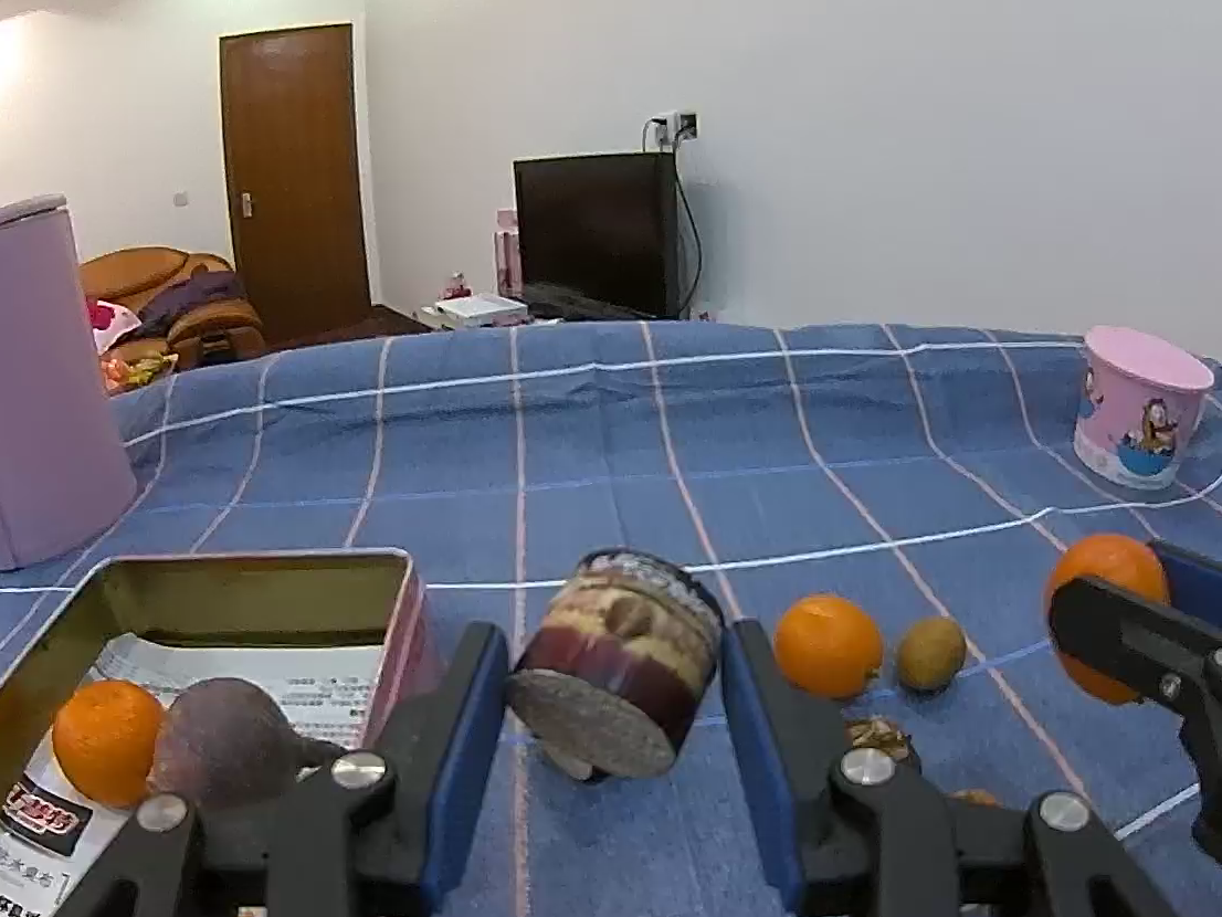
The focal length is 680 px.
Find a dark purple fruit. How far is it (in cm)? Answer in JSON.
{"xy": [230, 748], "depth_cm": 15.1}
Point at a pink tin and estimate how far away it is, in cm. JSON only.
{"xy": [1144, 389], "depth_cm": 32.2}
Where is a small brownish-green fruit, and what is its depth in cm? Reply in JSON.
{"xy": [936, 649], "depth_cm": 21.5}
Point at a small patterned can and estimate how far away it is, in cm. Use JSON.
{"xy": [617, 668], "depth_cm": 10.4}
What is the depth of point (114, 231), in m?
2.99
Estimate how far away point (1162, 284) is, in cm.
77.0
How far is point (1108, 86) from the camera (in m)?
0.73
